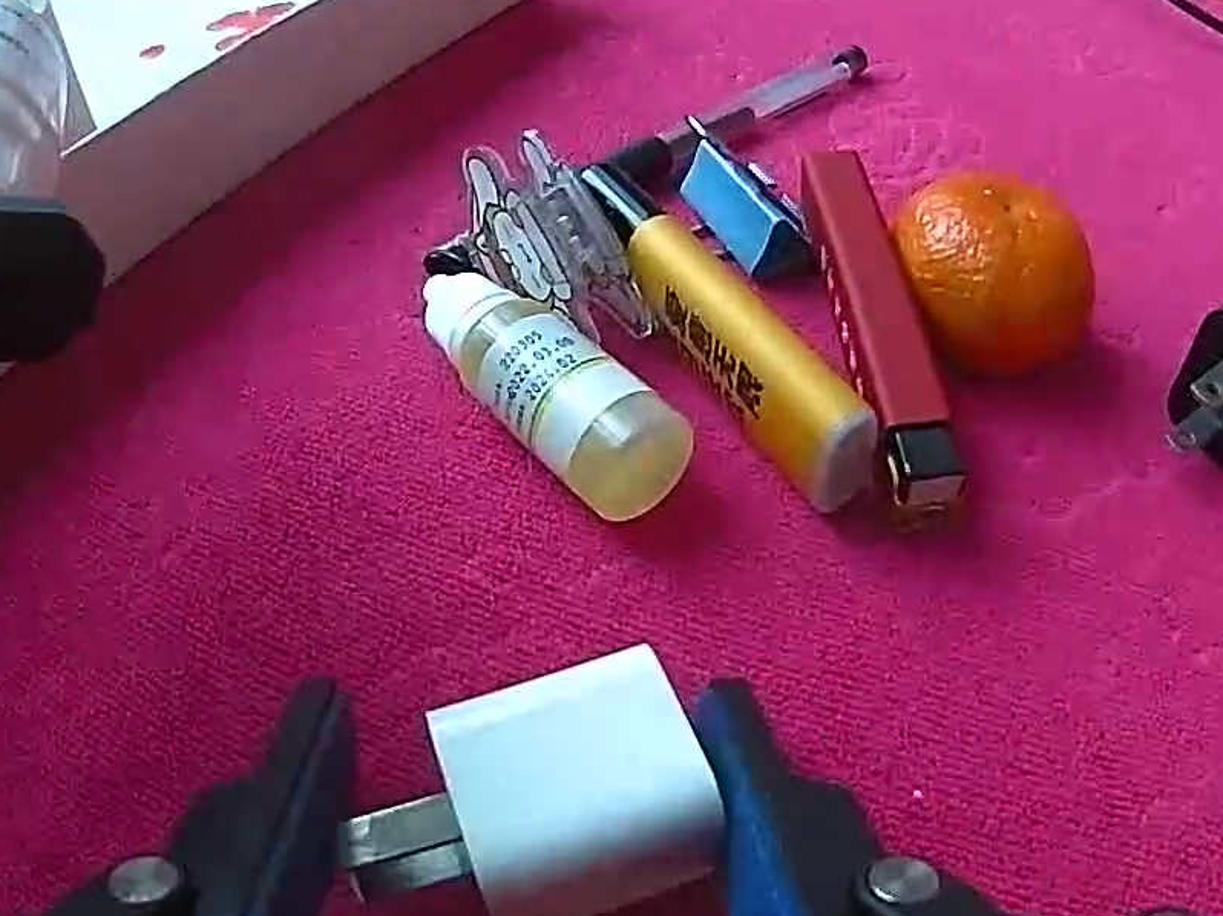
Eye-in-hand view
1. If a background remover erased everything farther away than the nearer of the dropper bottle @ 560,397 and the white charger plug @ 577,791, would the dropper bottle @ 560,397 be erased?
Yes
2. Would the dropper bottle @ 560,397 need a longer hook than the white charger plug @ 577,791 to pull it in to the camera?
Yes
